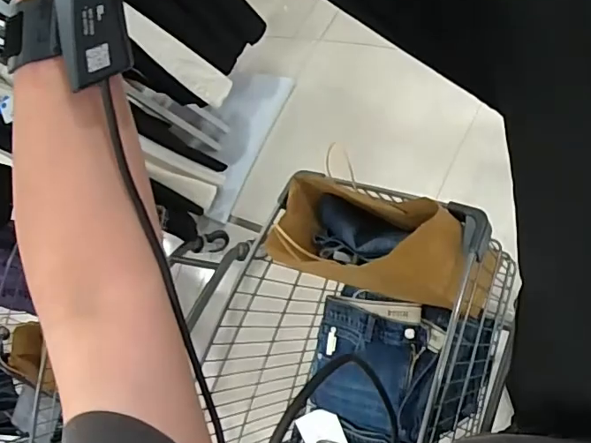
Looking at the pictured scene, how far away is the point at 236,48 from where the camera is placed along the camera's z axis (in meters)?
1.856

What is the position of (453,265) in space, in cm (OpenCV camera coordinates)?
(23.6, 6.6, 77.7)

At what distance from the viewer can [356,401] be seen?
0.937 metres

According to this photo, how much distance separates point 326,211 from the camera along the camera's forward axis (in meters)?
0.912

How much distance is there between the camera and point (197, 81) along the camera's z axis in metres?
1.757

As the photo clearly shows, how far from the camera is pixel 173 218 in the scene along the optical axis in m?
1.911

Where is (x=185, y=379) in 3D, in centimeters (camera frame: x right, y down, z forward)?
(-6.2, 7.6, 27.7)

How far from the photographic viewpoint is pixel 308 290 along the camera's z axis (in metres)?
1.105

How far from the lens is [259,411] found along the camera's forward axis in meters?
1.024

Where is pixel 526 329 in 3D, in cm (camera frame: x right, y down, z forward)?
(17.9, 8.4, 38.8)

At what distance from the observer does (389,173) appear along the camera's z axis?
189.5 cm

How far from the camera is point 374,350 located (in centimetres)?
93.5
